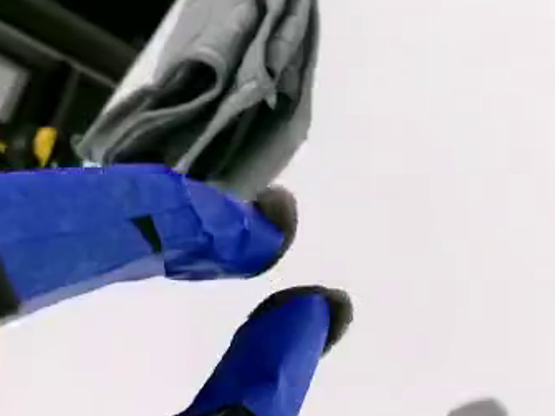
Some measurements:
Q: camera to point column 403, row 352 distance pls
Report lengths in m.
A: 0.183 metres
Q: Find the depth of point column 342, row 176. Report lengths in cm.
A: 25.4 centimetres
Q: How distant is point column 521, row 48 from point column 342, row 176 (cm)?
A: 8.1 centimetres
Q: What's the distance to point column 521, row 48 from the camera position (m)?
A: 0.194 metres
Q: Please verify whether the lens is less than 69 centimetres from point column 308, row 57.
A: Yes
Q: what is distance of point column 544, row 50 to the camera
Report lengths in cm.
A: 18.5 centimetres
